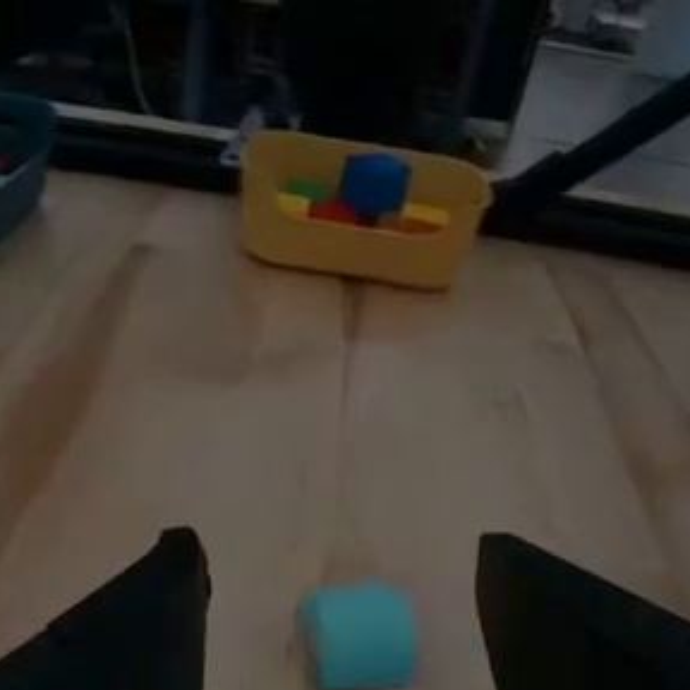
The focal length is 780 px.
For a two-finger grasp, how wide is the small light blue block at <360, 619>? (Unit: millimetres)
Approximately 33 mm
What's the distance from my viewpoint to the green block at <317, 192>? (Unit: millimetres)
Approximately 527 mm
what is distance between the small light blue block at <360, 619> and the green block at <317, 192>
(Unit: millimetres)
Approximately 365 mm
